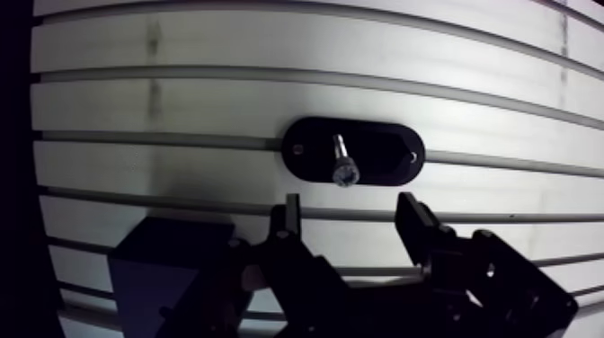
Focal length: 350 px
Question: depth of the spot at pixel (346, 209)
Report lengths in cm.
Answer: 26.5 cm

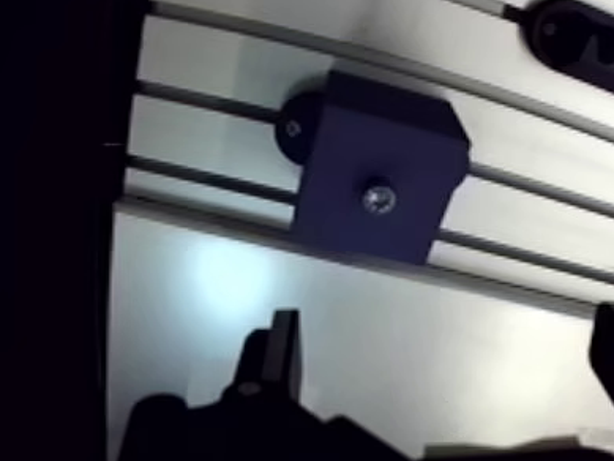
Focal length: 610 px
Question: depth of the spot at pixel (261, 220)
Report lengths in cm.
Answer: 39.7 cm

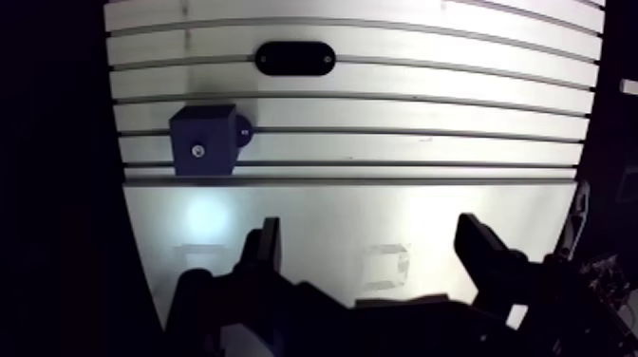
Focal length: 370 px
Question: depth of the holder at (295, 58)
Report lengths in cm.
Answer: 45.2 cm

